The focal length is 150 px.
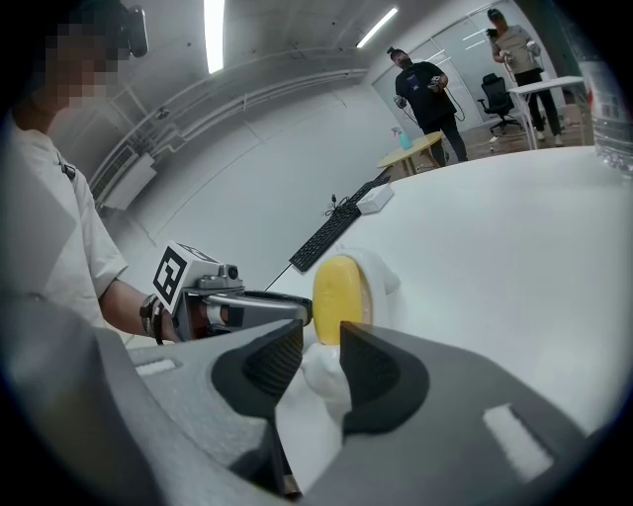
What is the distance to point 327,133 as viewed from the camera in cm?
269.9

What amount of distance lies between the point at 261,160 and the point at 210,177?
0.930m

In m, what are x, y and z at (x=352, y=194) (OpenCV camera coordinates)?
(0.668, -1.167, 3.075)

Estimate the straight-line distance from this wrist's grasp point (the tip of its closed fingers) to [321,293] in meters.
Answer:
0.032

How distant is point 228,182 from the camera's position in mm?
2136

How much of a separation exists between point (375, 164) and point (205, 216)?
3751 millimetres

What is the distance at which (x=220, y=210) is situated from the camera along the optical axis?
6.996ft

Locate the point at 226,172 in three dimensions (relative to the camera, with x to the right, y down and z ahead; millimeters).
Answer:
(-1615, -1276, 2094)

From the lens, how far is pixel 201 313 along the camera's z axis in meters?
0.133

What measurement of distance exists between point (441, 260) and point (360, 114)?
4464 mm

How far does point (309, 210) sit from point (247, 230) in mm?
1161

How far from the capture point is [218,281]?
0.162 m

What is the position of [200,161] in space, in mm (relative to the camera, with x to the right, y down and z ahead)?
(-2055, -1464, 1885)

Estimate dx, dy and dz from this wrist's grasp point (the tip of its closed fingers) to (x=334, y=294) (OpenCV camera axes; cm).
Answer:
(1.9, -1.1, 2.4)

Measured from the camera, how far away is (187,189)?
1.861 metres

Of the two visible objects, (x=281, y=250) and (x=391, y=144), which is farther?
(x=391, y=144)

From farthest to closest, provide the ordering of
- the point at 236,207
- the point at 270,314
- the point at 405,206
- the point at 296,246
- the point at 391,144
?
the point at 391,144
the point at 296,246
the point at 236,207
the point at 405,206
the point at 270,314

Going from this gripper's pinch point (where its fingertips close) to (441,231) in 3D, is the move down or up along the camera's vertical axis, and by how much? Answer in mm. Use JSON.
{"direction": "up", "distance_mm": 77}

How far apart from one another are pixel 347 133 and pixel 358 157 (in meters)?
0.614

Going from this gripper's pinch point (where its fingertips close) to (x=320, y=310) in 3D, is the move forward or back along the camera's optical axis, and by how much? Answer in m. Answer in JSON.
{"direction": "forward", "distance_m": 0.026}

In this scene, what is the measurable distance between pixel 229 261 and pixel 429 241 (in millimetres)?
2705

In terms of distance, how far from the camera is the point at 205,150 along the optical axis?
6.190 feet

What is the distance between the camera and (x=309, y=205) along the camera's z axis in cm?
273.1

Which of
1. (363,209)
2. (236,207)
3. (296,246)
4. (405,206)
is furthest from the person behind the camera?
(296,246)

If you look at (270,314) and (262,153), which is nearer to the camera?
(270,314)

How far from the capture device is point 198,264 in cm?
14.8

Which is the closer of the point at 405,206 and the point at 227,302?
the point at 227,302
